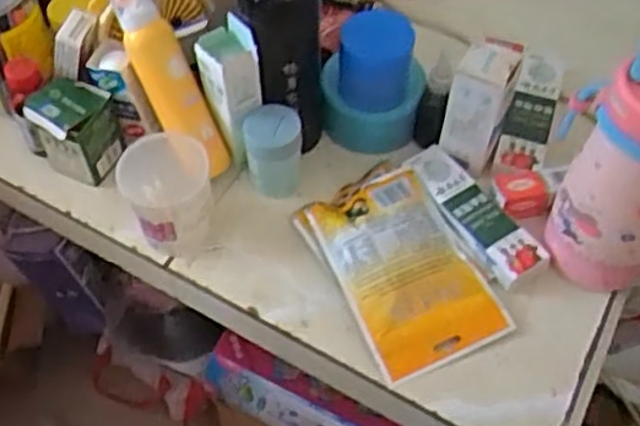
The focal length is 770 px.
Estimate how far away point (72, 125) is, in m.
0.688
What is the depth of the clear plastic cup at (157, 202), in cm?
67.3
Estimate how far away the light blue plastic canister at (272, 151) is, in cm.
68.8
